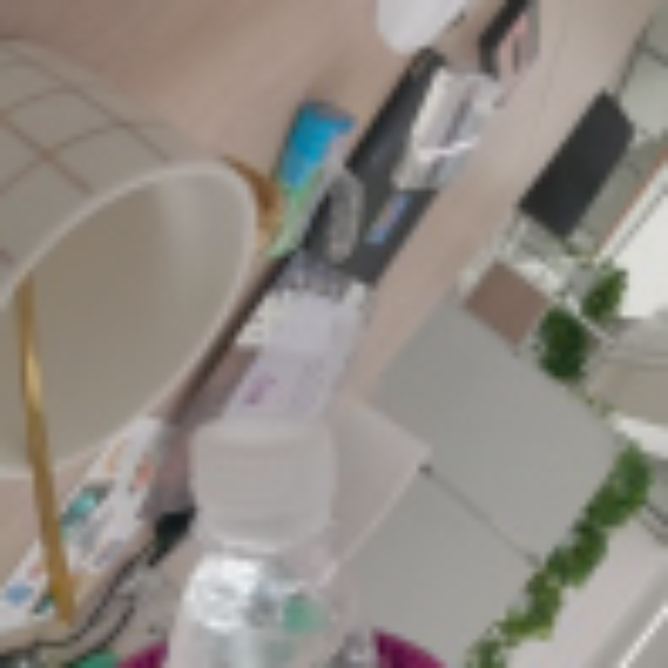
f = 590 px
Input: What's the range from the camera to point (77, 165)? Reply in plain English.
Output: Estimated at 102 millimeters.
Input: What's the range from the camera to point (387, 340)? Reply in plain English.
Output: Estimated at 845 millimeters.
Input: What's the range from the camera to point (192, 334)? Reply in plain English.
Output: Estimated at 163 millimeters.
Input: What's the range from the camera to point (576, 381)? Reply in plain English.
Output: Estimated at 3189 millimeters.
